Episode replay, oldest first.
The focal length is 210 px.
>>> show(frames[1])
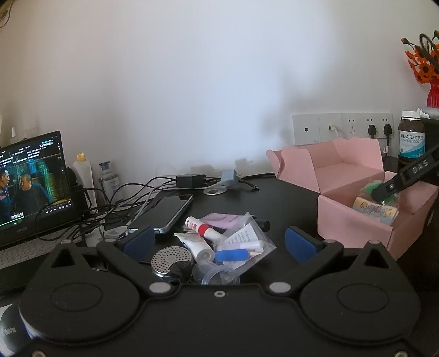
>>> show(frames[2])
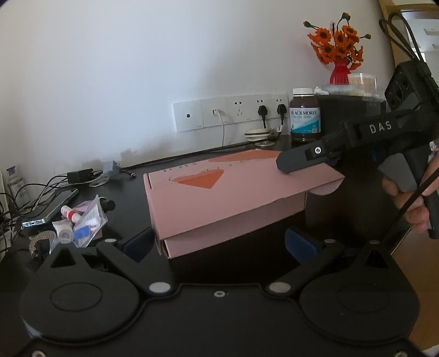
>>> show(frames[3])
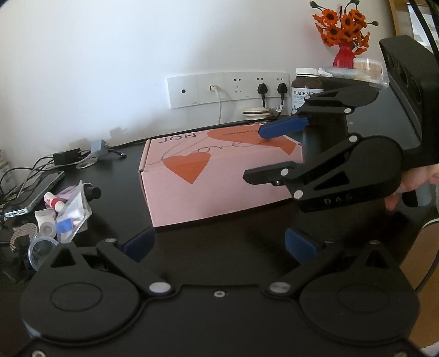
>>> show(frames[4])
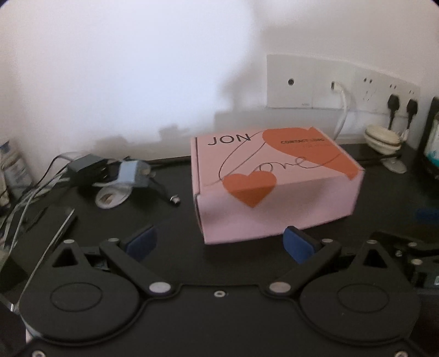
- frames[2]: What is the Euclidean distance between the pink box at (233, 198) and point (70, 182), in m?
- 0.494 meters.
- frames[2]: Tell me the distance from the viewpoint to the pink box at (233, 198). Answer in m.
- 0.146 meters.
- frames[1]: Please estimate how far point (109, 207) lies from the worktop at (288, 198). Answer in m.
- 0.476 meters.
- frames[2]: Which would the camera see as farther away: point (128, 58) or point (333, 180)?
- Point (128, 58).
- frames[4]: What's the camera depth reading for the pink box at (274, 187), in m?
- 0.166 meters.
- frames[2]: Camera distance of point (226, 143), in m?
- 0.658 meters.
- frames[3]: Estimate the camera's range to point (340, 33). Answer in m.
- 0.490 meters.
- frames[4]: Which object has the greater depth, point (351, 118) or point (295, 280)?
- Point (351, 118).
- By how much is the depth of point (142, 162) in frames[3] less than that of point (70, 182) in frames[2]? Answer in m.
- 0.237 meters.
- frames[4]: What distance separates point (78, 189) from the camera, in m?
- 0.272 meters.
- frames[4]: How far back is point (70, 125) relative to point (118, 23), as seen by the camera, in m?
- 0.081 meters.
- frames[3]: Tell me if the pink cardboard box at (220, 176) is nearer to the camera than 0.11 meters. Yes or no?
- No.
